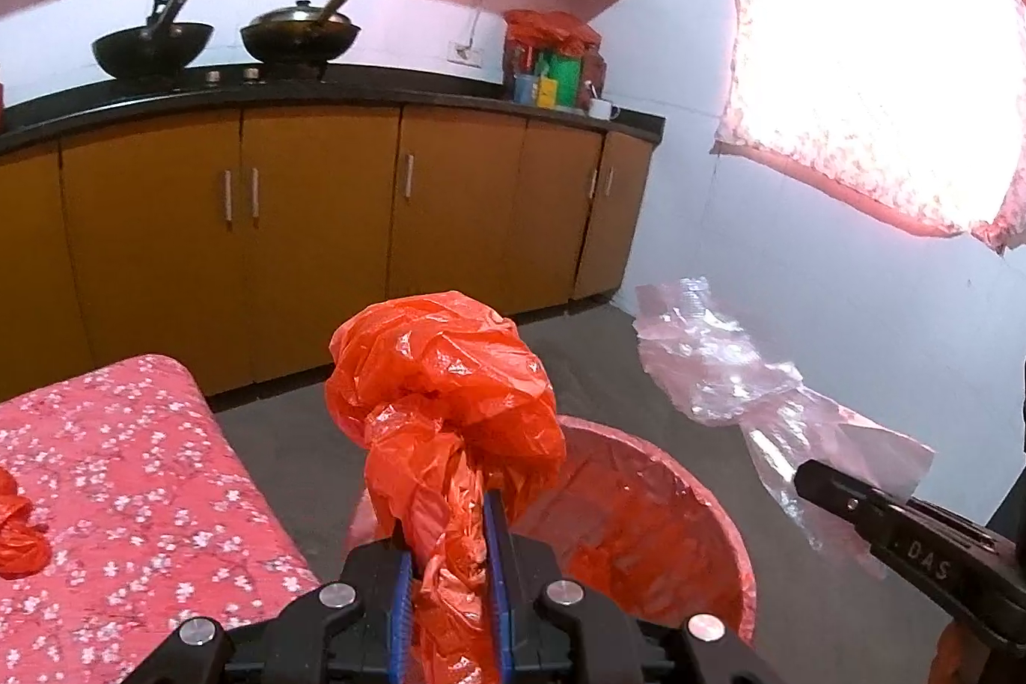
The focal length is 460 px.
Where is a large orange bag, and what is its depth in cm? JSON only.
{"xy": [435, 381], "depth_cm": 10.8}
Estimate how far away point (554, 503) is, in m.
0.418
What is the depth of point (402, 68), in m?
1.367
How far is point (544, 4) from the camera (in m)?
1.494
